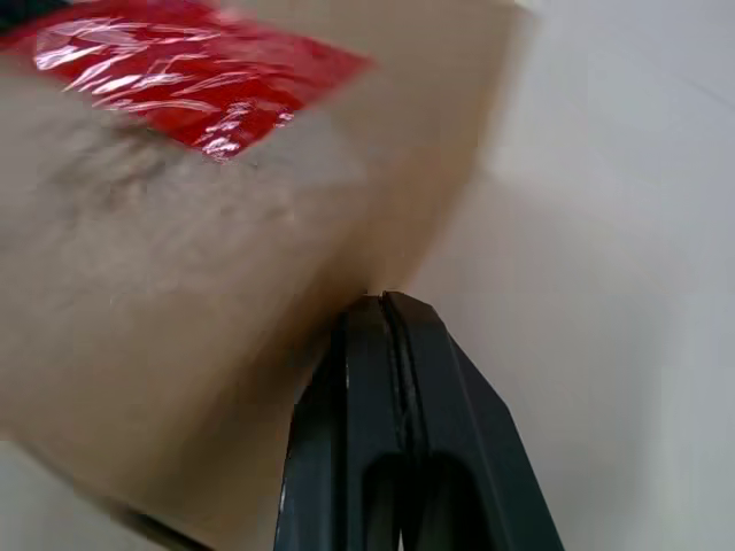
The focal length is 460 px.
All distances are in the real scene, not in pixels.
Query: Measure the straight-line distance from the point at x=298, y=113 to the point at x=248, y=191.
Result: 2.1 cm.
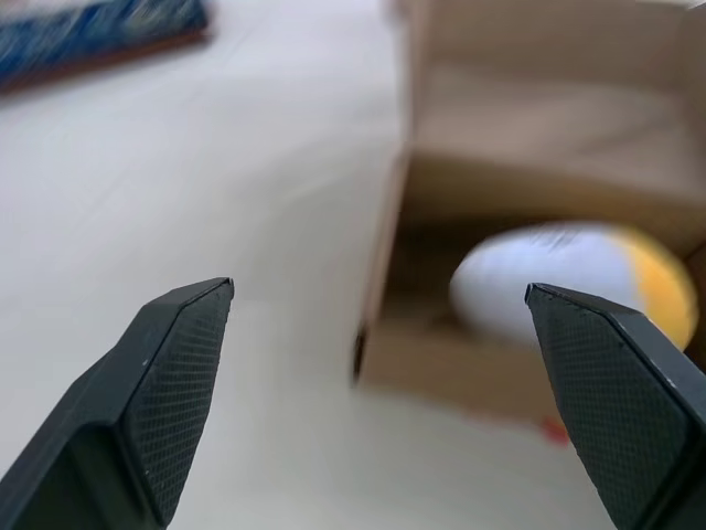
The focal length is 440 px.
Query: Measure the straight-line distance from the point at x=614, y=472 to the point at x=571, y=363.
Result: 2.0 cm.
